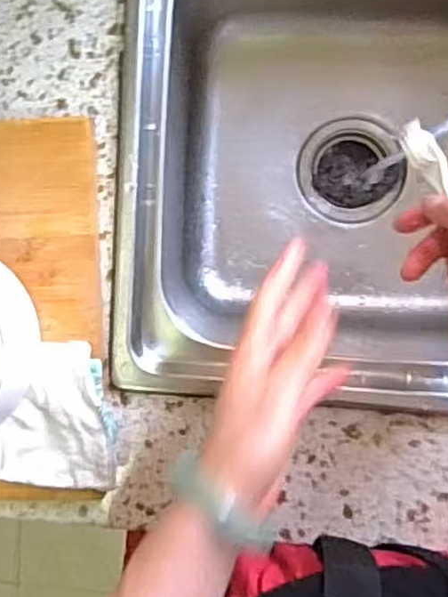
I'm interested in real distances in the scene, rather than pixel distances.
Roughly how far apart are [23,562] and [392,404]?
1072 mm

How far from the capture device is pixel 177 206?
685mm

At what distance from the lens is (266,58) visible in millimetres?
703

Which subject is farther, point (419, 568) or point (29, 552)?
point (29, 552)

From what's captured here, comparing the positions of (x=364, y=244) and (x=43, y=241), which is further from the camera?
(x=364, y=244)

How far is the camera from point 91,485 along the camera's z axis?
510mm

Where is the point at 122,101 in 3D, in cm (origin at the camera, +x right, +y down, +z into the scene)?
(-8.0, -15.5, 51.9)

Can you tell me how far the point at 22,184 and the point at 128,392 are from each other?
183 mm

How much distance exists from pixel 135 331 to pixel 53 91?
203 mm

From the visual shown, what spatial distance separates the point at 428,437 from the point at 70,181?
33.3cm

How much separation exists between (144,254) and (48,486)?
191 millimetres

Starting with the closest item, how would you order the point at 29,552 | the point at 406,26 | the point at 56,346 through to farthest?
the point at 56,346, the point at 406,26, the point at 29,552

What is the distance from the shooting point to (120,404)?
542mm

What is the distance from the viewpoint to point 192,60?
2.209 ft

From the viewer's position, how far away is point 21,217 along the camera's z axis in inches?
20.07

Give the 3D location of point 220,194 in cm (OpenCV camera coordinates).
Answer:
(-0.5, -11.2, 72.6)

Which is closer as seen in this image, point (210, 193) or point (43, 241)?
point (43, 241)

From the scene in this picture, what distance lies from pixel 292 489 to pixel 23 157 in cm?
33.0

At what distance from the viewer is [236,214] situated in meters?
0.73

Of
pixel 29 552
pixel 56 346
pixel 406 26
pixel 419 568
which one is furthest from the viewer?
pixel 29 552

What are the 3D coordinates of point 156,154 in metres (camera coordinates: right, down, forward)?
(-0.055, -0.116, 0.536)

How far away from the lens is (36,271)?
1.669 ft

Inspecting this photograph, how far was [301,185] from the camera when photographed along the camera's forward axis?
737mm
